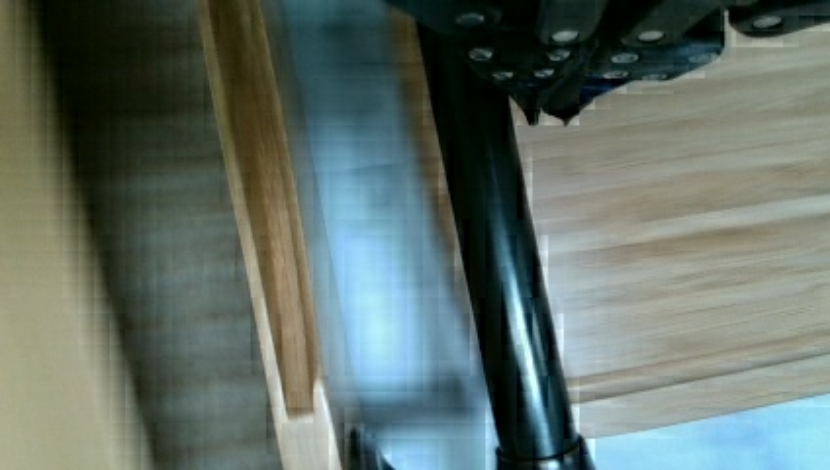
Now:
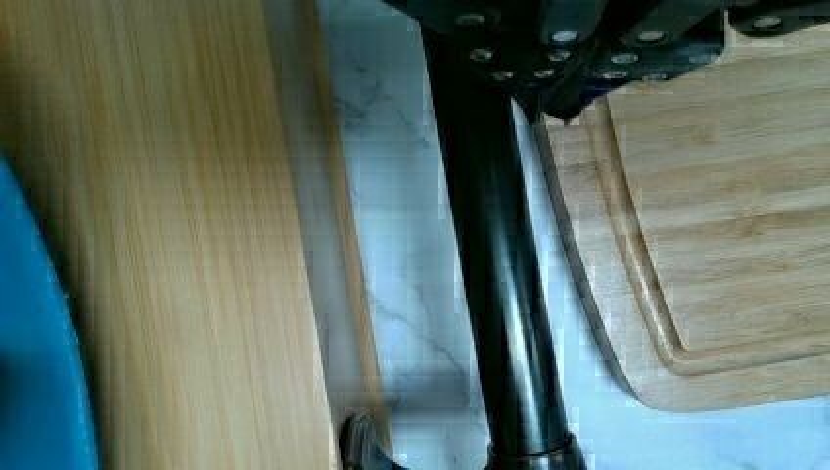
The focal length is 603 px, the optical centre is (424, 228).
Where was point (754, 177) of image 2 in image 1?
[618, 208]
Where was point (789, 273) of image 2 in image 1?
[652, 303]
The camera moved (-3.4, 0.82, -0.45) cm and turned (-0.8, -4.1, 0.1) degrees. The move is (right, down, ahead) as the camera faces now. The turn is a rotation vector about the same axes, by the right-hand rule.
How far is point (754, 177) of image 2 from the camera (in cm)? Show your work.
Same point in image 1: (618, 208)
Lens distortion: small
Corrected for the turn = (618, 208) rotated by (0.8, 4.1, -0.1) degrees = (667, 199)
Disparity in x = 667 - 754 = -87 px
Pixels from centre = 667 - 424 = 243 px
Depth = (focal length × move right - pixels from centre × move ahead) / disparity = (603 × (-3.4) - 243 × (-0.45)) / (-87) = (-2050.2 - (-109.35)) / (-87) = -1940.85 / (-87) = 22.3 cm
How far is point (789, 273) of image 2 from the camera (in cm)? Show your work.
Same point in image 1: (652, 303)
Lens distortion: small
Corrected for the turn = (652, 303) rotated by (0.8, 4.1, -0.1) degrees = (702, 296)
Disparity in x = 702 - 789 = -87 px
Pixels from centre = 702 - 424 = 278 px
Depth = (focal length × move right - pixels from centre × move ahead) / disparity = (603 × (-3.4) - 278 × (-0.45)) / (-87) = (-2050.2 - (-125.1)) / (-87) = -1925.1 / (-87) = 22.1 cm
